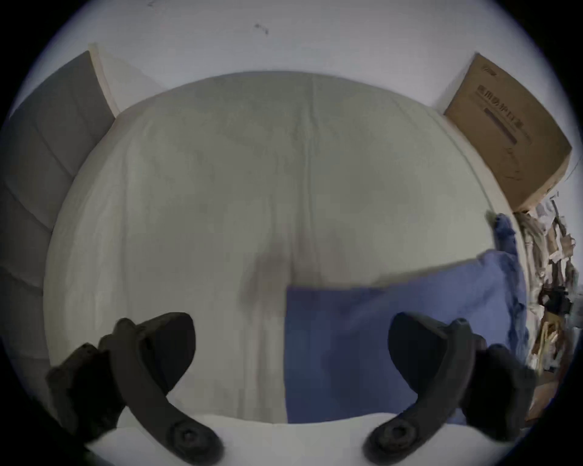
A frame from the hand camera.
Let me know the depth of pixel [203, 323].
About 4.4 inches from the camera.
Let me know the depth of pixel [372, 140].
About 9.0 inches from the camera.
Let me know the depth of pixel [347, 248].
About 5.8 inches from the camera.
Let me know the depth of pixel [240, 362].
About 4.2 inches from the camera.
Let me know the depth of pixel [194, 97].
About 10.6 inches from the camera.
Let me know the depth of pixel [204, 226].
About 5.7 inches from the camera.
